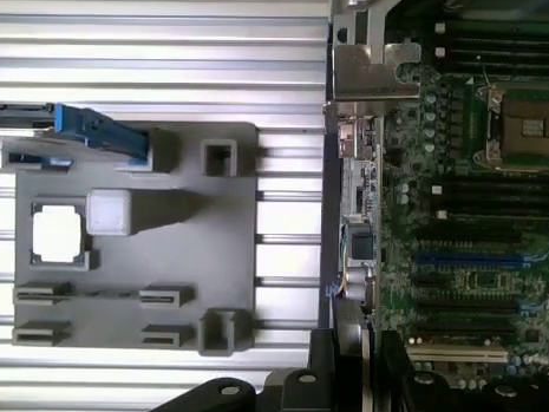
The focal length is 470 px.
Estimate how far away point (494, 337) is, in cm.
40.2
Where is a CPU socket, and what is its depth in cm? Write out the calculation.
Location: (540, 122)
Edge pixels: (534, 170), (537, 84)
Apparent size = √((537 − 534)² + (170 − 84)²) = 86 px
Physical size ≈ 7.4 cm
Depth = focal length × physical size ÷ apparent size = 470 × 7.4 ÷ 86 = 40.4 cm
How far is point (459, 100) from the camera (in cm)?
39.5
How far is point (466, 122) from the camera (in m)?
0.400
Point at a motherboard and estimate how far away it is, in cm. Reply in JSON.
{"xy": [524, 190], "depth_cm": 39.7}
